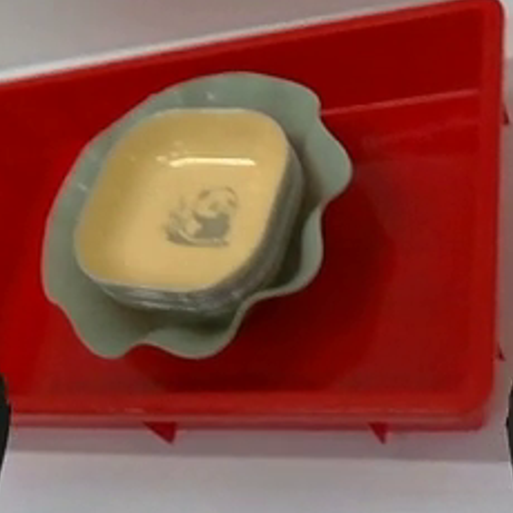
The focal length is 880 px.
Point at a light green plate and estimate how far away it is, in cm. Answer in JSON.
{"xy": [112, 328], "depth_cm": 57.7}
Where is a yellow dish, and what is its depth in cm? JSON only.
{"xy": [181, 215], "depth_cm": 63.7}
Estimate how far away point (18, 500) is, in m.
0.608
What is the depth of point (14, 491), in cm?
61.3
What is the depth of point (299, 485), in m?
0.536
